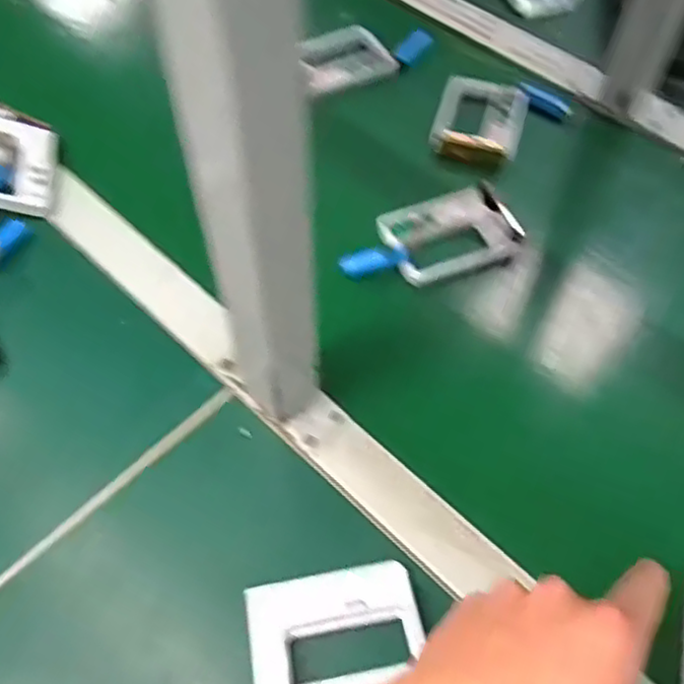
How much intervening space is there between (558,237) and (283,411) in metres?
0.38

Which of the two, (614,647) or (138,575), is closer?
(614,647)

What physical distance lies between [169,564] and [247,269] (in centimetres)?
22.0

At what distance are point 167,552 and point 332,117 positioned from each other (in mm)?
404

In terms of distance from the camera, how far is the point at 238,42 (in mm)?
238

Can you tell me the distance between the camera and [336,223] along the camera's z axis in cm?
58.7

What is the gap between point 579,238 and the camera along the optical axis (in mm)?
698

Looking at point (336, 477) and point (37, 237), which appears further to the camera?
point (37, 237)

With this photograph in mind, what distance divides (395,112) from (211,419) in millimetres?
357

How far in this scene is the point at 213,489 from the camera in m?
0.47

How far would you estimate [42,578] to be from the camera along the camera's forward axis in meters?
0.43

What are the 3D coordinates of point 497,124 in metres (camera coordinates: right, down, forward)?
(0.144, -0.202, 0.647)

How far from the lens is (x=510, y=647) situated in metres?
0.25

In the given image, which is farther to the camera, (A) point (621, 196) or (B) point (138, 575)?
(A) point (621, 196)

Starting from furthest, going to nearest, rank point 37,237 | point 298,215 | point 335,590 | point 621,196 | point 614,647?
1. point 621,196
2. point 37,237
3. point 335,590
4. point 298,215
5. point 614,647

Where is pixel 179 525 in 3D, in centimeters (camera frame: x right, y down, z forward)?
(-10.7, 12.0, 45.7)

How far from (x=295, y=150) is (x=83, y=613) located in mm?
313

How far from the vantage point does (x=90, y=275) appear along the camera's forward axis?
528 millimetres

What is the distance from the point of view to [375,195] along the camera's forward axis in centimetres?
60.7

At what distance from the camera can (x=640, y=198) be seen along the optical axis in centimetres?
66.9

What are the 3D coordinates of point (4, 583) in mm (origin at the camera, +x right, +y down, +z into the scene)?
(-205, 146, 424)

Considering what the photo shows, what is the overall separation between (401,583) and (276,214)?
0.755 ft

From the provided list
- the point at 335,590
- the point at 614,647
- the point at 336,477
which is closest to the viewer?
the point at 614,647
